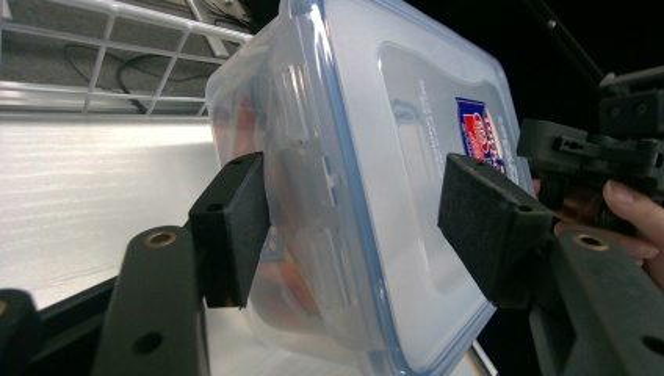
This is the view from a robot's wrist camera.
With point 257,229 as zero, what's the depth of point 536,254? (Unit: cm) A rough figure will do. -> -2 cm
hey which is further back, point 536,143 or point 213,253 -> Point 536,143
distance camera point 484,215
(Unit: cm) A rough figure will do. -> 9 cm
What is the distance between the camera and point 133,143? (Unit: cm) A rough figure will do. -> 35 cm
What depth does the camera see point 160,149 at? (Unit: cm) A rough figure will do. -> 36 cm
